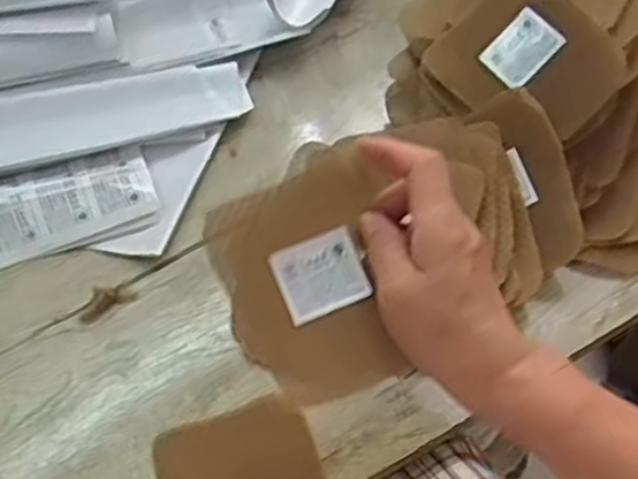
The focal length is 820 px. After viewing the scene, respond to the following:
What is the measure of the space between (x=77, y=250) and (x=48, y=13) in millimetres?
220

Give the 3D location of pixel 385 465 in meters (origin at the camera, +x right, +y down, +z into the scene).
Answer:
(0.041, 0.141, 0.497)

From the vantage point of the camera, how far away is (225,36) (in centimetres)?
74.4

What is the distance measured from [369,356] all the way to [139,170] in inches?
10.30

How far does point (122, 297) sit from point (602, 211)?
0.342 meters

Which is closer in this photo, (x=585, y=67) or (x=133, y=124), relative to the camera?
(x=585, y=67)

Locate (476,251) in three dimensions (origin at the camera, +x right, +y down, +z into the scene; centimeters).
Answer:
(7.7, 0.7, 40.9)

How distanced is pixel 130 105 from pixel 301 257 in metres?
0.276

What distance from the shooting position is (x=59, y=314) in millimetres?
575

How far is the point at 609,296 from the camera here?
22.50 inches

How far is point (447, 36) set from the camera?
63.4cm

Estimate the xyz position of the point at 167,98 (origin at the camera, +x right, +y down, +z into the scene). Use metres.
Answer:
(-0.120, -0.108, 0.670)

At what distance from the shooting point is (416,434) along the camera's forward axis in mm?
507

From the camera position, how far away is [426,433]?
507 mm

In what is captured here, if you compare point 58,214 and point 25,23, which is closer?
point 58,214

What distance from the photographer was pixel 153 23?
0.752 meters

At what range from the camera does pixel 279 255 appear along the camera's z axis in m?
0.456

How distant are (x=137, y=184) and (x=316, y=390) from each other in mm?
244

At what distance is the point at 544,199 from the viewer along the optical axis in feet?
1.879

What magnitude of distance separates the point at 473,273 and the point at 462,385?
2.16 inches
